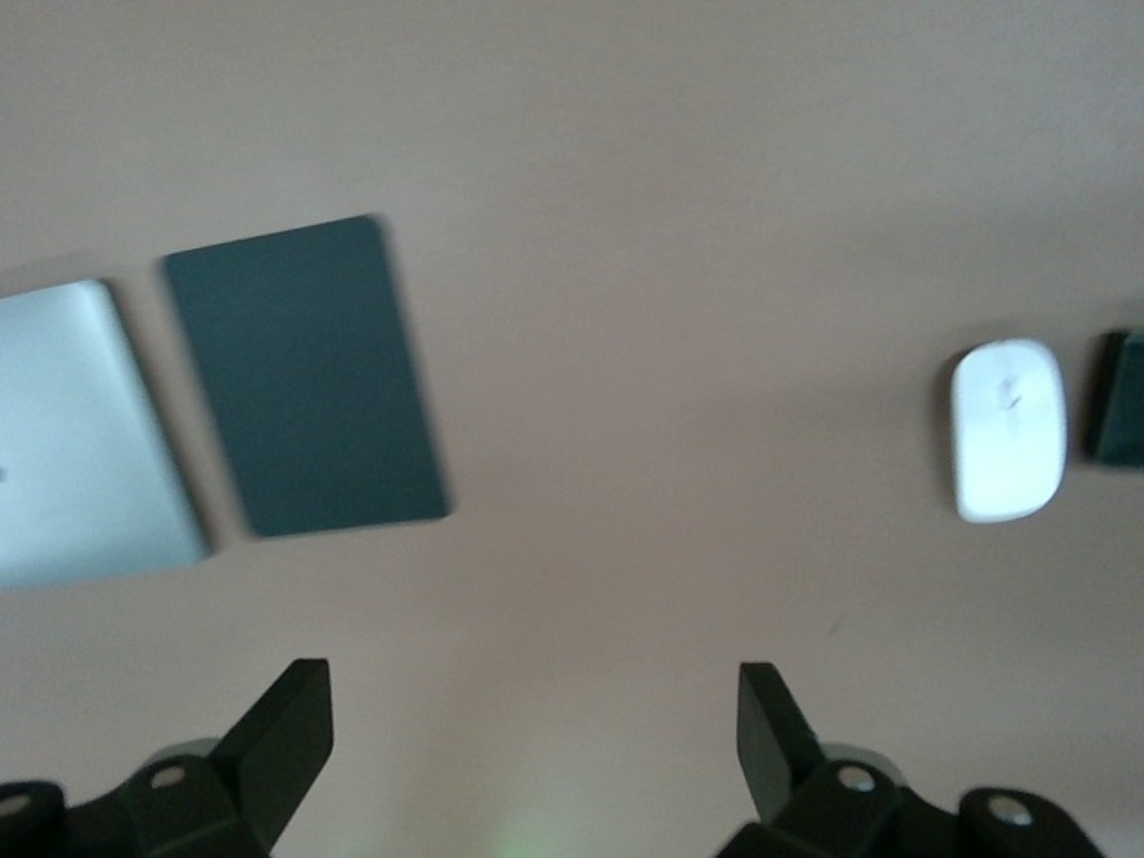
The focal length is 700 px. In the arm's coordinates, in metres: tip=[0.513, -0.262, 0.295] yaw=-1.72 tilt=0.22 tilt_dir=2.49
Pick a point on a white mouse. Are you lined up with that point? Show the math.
White mouse: pixel (1010, 433)
Going straight down, the gripper lands at: (610, 404)
Offset right in the picture ~ 0.239 m
Offset up in the picture ~ -0.011 m
Picture right, in the arm's axes = (cos(yaw), sin(yaw)) = (cos(-1.72), sin(-1.72)) = (-0.149, -0.989)
Picture up, in the arm's axes = (-sin(yaw), cos(yaw)) = (0.989, -0.149)
Move = offset right * picture right + offset up * picture up = 0.239 * (-0.149, -0.989) + (-0.011) * (0.989, -0.149) = (-0.046, -0.235) m
New position = tip + move = (0.513, -0.262) + (-0.046, -0.235) = (0.467, -0.497) m
Length of the move = sqrt((-0.046)**2 + (-0.235)**2) = 0.239 m
Lined up (within 0.02 m)? 0.239 >= 0.02, so no
